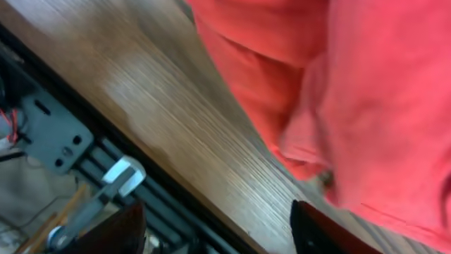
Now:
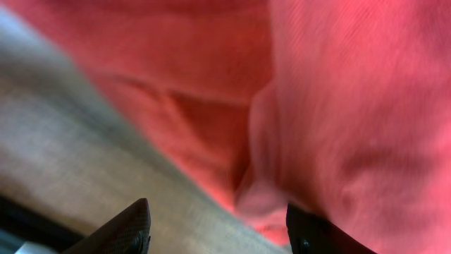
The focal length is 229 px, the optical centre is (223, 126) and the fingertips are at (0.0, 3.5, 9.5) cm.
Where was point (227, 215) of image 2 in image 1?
[268, 150]
